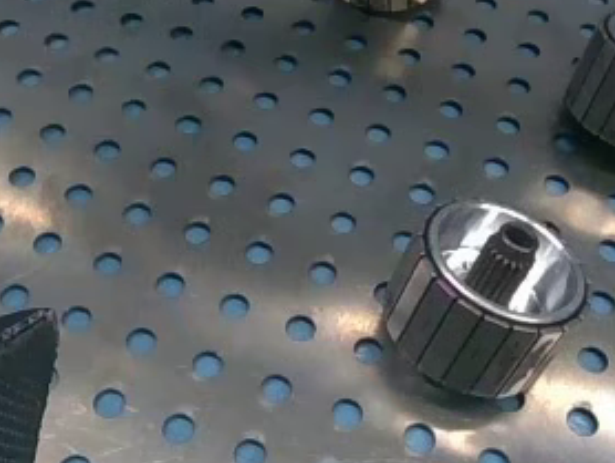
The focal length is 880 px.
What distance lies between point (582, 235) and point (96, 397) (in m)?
0.128

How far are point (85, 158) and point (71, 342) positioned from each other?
0.178ft

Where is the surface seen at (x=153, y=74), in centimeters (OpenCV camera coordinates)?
(-4.4, -4.5, 24.9)

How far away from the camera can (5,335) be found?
88 millimetres

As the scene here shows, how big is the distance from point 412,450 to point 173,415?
2.04 inches

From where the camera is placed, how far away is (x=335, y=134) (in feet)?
0.788

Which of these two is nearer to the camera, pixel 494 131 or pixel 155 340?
pixel 155 340

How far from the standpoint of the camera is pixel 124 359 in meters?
0.193

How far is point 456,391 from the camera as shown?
198 millimetres

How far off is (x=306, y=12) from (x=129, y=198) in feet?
0.291

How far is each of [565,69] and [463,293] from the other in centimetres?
11.8

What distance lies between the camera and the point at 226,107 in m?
0.242

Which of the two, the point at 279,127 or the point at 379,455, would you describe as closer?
the point at 379,455

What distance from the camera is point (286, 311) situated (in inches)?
8.09

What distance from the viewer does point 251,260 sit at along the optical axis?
21.3cm

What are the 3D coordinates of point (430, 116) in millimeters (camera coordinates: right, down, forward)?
(34, -32, 248)

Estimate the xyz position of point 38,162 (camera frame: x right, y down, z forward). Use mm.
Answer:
(-70, -18, 223)

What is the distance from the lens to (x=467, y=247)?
0.188m

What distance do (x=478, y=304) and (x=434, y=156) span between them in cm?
7.7

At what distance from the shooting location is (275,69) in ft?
0.829

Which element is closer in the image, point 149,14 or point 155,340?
point 155,340
